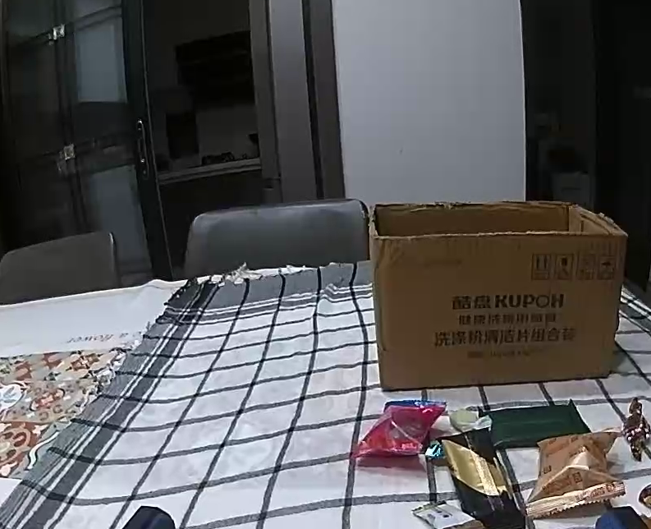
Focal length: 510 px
Find the distance between the spot at x=369, y=62 and the camera. I need it in m. No need to be exact.

About 1.5 m

Tell me how far into the scene the spot at x=446, y=340 sits, measured from the camera. I need it in m. No need to be exact.

About 0.4 m

Find the distance between the spot at x=270, y=186 and the camera. I need it in m. No need to be exact.

About 1.9 m

Guess how far the spot at x=304, y=515 is from the lens. I need it in m. No need to be exact.

About 0.3 m

the depth at the spot at x=103, y=497? I need it in m. No need to be exact.

About 0.4 m

Could you tell me how far apart the spot at x=369, y=62 and the spot at x=130, y=117 really are? I need it in m. No need to be exact.

About 0.9 m

From where this photo was taken, how far away is the spot at x=130, y=117? I need it in m. No need to be exact.

About 1.7 m

